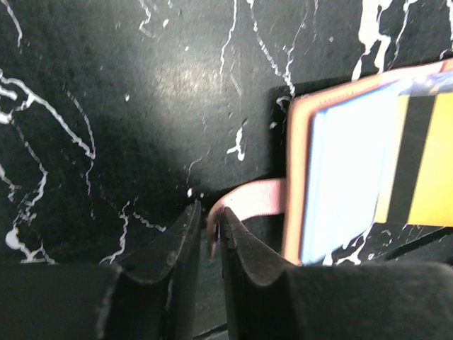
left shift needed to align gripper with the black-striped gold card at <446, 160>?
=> No
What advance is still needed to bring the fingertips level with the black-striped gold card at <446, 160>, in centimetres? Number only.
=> 3.0
